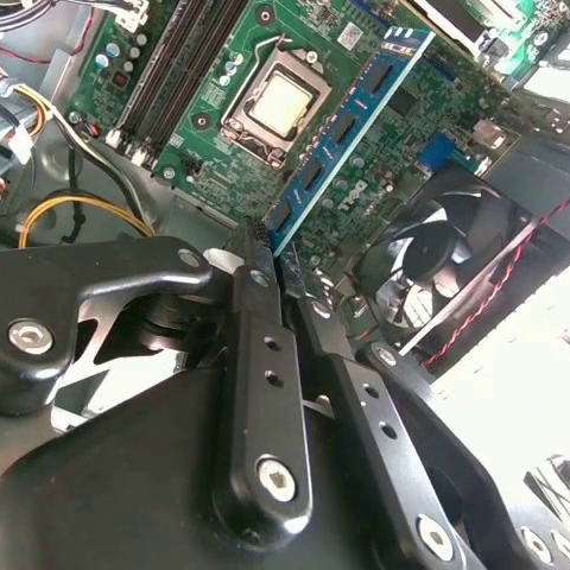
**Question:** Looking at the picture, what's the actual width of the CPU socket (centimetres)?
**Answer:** 5 centimetres

